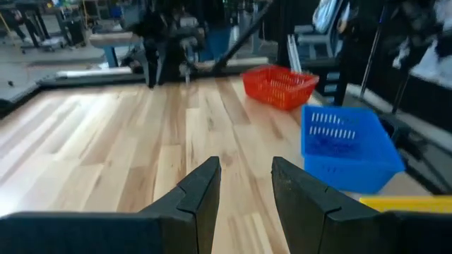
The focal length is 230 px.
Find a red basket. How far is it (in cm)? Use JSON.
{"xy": [284, 94], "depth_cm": 48.7}
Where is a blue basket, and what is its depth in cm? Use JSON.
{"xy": [350, 154], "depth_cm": 36.9}
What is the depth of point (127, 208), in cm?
28.9
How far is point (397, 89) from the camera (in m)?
2.224
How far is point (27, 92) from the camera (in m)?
0.601
